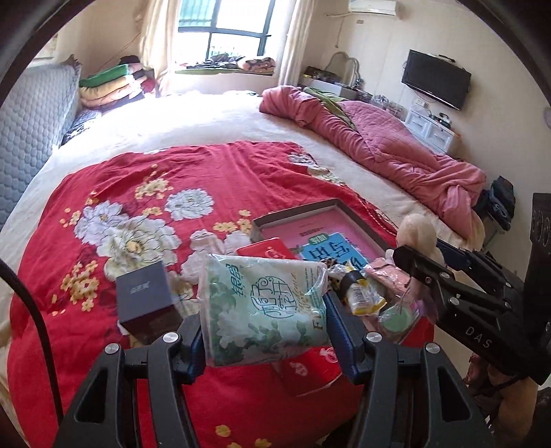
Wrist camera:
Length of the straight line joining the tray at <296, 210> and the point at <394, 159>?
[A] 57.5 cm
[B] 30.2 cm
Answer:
[A] 57.5 cm
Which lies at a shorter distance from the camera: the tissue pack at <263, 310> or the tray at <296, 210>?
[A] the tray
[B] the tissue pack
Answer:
[B] the tissue pack
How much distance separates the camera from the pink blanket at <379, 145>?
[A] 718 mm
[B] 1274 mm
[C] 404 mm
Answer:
[A] 718 mm
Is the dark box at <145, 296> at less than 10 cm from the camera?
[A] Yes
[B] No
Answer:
[B] No
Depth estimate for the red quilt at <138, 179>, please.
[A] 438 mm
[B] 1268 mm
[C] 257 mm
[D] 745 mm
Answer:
[A] 438 mm
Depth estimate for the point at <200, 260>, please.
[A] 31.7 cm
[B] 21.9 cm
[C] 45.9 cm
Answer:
[A] 31.7 cm
